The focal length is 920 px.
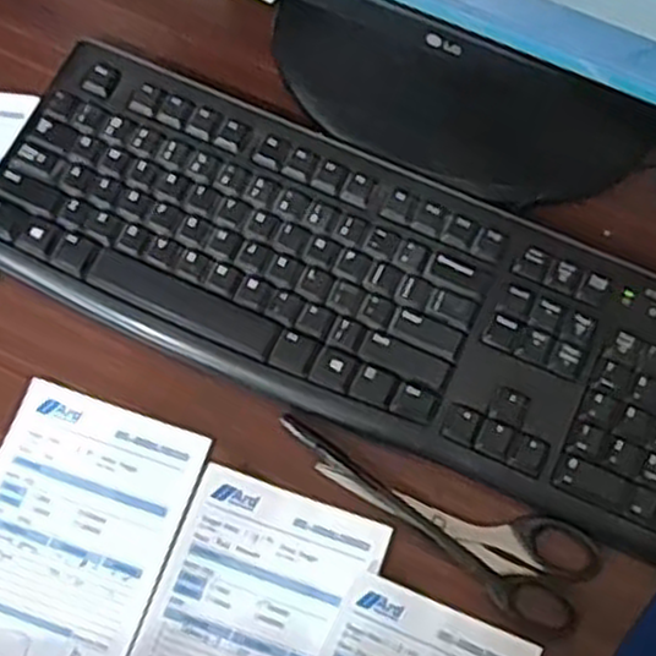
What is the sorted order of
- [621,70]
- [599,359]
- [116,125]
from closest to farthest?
[621,70] < [599,359] < [116,125]

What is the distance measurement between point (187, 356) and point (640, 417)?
24.8cm

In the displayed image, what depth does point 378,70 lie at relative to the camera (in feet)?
1.83

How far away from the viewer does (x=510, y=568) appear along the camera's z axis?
0.48 metres

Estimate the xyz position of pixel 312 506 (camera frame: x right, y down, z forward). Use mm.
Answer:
(-8, 95, 497)

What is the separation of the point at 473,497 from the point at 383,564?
0.06m

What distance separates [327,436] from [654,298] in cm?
19.9

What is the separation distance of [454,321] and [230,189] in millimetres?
150

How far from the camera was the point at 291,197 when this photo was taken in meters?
0.53

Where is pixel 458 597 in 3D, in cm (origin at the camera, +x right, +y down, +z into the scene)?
(6.8, 14.0, 47.8)

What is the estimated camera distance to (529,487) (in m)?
0.48

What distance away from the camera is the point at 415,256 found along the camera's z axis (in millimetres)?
519

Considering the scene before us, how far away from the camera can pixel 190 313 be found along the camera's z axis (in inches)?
20.34

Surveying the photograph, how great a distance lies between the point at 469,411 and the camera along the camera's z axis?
0.49m

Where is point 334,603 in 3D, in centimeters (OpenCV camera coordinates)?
(0.4, 14.1, 47.6)

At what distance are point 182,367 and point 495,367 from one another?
0.17 metres

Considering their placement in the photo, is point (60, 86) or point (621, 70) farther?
point (60, 86)

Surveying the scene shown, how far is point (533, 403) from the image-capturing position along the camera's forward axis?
19.46 inches

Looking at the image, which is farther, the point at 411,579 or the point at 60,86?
the point at 60,86

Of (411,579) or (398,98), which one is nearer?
(411,579)

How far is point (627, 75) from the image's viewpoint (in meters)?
0.45

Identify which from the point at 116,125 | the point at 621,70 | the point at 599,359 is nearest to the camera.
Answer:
the point at 621,70

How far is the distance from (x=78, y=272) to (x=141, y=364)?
6.3 centimetres
